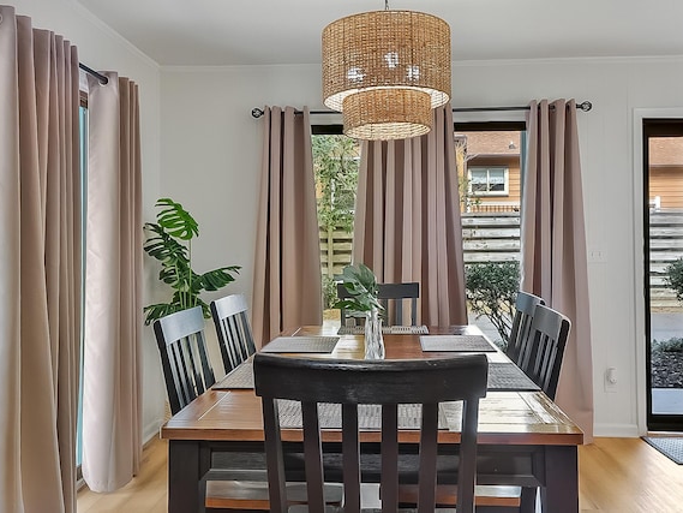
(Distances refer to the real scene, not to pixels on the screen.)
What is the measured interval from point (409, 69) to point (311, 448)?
1414 mm

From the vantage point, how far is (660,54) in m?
3.74

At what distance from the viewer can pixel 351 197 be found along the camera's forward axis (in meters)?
4.07

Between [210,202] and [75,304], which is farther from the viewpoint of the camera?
[210,202]

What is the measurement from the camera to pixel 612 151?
382 cm

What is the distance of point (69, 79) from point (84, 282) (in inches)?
42.3

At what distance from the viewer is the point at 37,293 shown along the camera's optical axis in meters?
2.24

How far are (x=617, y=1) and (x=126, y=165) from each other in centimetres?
267

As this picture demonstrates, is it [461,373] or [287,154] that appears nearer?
[461,373]

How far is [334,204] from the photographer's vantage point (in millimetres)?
4071

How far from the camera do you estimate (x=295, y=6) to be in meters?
2.98

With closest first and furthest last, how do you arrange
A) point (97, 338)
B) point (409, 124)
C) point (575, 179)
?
point (409, 124) < point (97, 338) < point (575, 179)

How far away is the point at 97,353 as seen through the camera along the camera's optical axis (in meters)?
2.92

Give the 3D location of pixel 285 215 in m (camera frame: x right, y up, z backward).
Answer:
(-0.37, 0.27, -3.82)

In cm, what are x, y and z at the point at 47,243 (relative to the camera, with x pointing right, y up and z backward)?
(-119, 5, -236)

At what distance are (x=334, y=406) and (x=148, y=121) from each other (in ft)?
9.47

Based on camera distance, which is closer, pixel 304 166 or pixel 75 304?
pixel 75 304

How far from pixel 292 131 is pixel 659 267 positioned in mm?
2650

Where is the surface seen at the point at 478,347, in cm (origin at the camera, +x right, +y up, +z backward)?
(58, -39, -244)

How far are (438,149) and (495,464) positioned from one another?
8.71 ft

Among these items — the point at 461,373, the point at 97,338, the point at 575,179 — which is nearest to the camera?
the point at 461,373

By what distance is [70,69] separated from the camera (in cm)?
256

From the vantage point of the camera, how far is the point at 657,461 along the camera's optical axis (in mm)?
3311
